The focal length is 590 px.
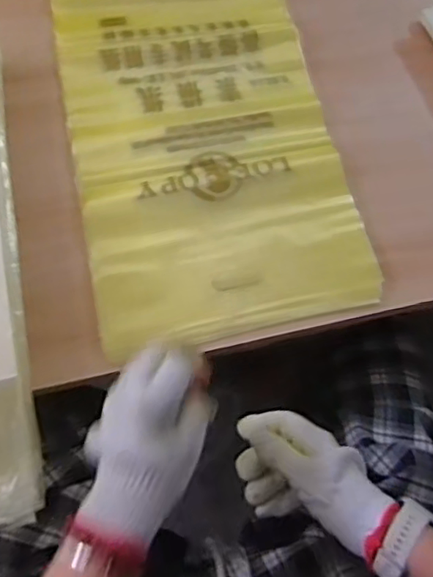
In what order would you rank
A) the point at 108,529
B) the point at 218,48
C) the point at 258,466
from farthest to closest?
the point at 218,48 > the point at 258,466 > the point at 108,529

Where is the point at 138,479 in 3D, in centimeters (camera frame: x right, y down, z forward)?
(-5.4, 12.2, 43.3)

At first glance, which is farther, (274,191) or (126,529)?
(274,191)

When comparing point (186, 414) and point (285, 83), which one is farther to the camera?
point (285, 83)

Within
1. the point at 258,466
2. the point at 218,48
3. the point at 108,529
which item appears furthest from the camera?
the point at 218,48

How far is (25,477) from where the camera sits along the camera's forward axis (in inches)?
18.98

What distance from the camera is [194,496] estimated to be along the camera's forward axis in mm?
1288

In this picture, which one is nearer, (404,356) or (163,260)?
(163,260)

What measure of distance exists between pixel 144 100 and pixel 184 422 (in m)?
0.366

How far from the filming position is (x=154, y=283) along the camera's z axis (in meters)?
0.592

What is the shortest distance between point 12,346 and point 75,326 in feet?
0.322

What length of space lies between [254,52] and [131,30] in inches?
6.02

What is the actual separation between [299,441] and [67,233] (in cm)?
30.3

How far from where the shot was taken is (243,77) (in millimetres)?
668

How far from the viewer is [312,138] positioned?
650 mm

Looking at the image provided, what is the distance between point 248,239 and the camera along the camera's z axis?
24.20 inches

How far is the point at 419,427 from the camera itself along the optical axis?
2.147 feet

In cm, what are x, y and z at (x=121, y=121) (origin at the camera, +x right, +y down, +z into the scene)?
(-10.7, -18.8, 63.0)

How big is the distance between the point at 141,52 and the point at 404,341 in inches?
18.42

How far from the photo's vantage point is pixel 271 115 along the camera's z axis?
656 mm

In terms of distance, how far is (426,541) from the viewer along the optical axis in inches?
19.71

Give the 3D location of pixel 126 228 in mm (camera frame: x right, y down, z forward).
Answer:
(-93, -65, 598)

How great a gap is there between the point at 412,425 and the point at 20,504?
1.289 ft
